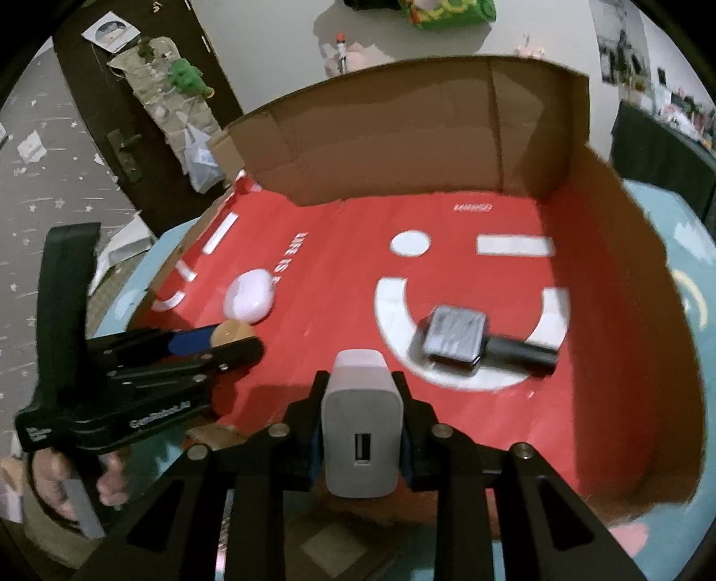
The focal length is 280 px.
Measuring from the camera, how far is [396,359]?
161mm

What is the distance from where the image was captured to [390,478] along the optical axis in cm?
8.3

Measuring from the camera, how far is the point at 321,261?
0.778ft

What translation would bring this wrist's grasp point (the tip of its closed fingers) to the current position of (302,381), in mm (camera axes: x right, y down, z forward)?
(-37, 9, 40)

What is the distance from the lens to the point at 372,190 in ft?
0.893

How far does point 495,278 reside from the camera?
176mm

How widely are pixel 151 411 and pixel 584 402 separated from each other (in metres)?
0.215

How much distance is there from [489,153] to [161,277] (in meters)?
0.320

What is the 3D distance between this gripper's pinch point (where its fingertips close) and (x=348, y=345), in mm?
49

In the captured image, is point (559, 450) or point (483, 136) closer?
point (559, 450)

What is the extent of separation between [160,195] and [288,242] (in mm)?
1000

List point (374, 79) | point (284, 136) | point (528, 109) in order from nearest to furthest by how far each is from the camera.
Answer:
point (528, 109), point (374, 79), point (284, 136)

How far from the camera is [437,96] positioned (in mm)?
171

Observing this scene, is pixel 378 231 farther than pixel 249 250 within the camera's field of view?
No

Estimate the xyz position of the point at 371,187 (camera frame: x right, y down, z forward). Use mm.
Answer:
(14, -130, 271)

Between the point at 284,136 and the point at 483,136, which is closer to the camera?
the point at 483,136

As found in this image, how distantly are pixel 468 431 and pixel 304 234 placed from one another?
0.774 ft

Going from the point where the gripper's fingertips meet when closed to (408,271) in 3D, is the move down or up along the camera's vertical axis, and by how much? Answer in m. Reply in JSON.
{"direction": "up", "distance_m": 0.065}

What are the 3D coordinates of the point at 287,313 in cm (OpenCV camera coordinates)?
(-5.6, 0.2, 21.0)

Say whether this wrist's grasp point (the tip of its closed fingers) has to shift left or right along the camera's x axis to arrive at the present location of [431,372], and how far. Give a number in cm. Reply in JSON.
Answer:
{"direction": "right", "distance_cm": 4.0}

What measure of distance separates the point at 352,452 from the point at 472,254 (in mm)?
170

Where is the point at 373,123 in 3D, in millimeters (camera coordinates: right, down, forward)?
(14, -172, 210)

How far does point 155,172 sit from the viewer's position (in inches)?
30.76

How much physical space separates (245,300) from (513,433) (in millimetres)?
200

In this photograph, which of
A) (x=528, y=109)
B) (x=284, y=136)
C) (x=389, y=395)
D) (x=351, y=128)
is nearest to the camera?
(x=389, y=395)

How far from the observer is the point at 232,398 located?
0.572 ft

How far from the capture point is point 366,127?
214mm
